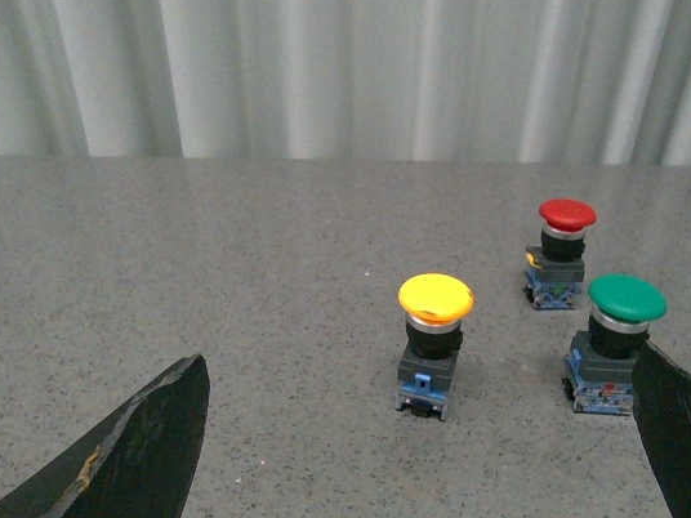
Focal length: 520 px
### How far are the gripper fingertips from the yellow button at (x=432, y=343), in centimeters? A rough figure will do.
16

